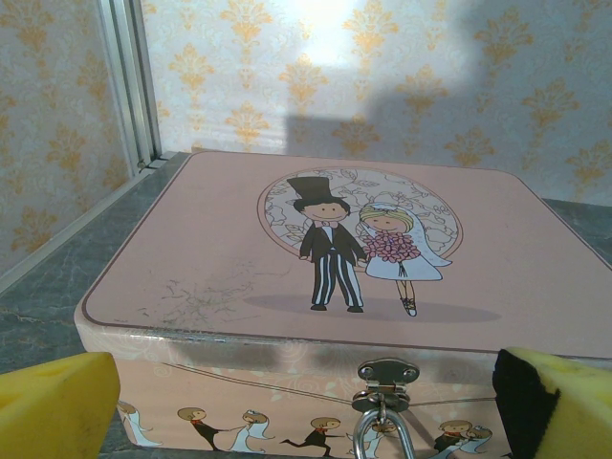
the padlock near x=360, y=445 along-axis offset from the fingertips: 26 mm
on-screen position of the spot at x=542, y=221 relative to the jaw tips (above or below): Above
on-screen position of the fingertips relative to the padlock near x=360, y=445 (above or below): Above
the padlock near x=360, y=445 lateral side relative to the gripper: Right
